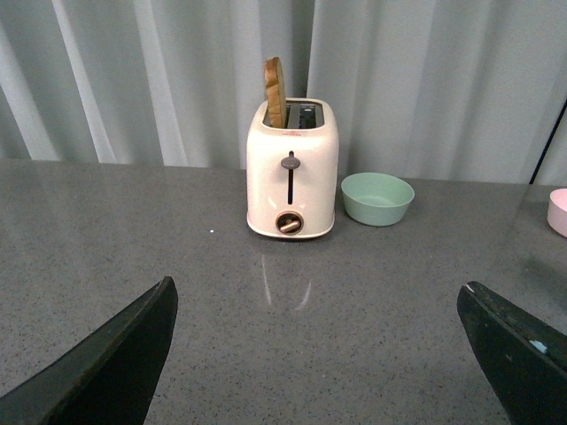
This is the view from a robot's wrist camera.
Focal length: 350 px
### in this photo, which way does the pink bowl at 558,198 have to slide to end up at the toaster: right or left?
left

### Locate the green bowl at 381,207 first; is the pink bowl at 558,198 on its left or right side in the image?
right

### Is the toaster thinner than 9 cm across? Return a boolean.
false

